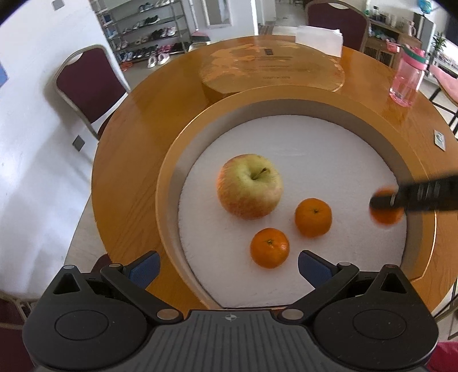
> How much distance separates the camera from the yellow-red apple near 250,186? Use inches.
8.9
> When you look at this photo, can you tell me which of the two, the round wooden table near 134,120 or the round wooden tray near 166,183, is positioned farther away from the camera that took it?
round wooden table
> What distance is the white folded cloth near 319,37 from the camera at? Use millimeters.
494
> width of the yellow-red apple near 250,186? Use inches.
2.9
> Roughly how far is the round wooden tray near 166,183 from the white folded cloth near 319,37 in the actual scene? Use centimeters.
66.1
